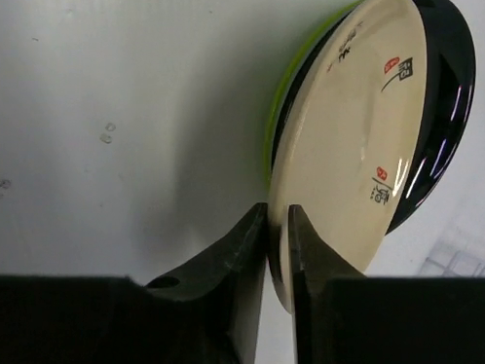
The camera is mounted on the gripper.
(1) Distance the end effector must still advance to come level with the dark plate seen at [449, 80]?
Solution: about 4.4 inches
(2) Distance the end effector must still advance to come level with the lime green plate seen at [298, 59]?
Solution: about 3.0 inches
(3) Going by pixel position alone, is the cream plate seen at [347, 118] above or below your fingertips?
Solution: above
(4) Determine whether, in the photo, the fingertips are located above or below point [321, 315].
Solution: above
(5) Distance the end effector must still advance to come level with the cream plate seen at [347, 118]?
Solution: about 2.6 inches
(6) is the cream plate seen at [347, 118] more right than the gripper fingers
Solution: yes
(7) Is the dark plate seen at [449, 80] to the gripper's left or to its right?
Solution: right
